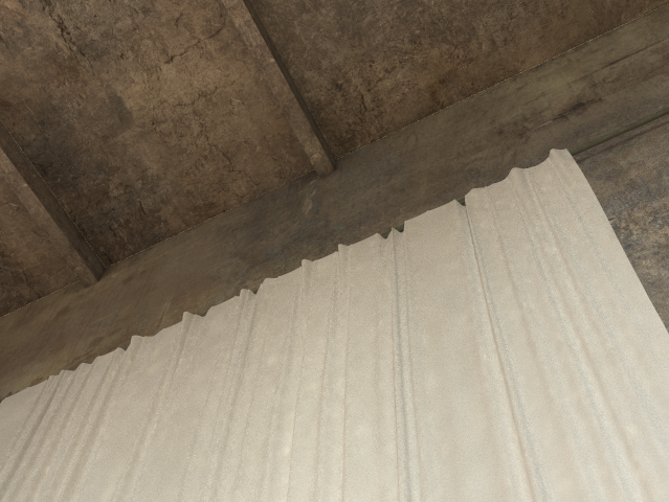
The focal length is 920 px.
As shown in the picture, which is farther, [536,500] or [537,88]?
[537,88]

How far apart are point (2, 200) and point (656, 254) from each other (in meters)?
7.99

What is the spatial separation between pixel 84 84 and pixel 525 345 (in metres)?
6.79

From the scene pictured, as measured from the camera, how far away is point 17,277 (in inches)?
457

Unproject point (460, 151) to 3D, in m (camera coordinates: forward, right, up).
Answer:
(9.14, 1.24, 0.98)

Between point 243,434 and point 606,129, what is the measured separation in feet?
13.6

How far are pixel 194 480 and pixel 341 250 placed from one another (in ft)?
8.65

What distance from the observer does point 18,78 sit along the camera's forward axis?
10493mm

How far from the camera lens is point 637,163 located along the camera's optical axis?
7.14m

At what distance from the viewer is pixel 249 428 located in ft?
20.3

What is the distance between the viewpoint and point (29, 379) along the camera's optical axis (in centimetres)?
951

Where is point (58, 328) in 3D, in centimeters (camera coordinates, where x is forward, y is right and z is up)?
(1041, -309, -88)

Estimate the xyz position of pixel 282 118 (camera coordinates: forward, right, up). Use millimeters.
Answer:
(10575, -587, 1489)

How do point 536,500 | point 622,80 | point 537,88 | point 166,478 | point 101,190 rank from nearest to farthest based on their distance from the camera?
1. point 536,500
2. point 166,478
3. point 622,80
4. point 537,88
5. point 101,190

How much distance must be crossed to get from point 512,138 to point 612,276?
3301 mm

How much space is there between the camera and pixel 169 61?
407 inches

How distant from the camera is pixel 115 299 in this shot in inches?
406

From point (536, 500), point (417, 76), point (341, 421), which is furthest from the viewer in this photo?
point (417, 76)

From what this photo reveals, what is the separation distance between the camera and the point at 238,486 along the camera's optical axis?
5657 mm

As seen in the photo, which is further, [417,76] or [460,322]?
[417,76]

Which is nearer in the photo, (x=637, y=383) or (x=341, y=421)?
(x=637, y=383)

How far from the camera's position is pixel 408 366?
5.96 meters

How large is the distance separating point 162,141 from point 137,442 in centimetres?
481
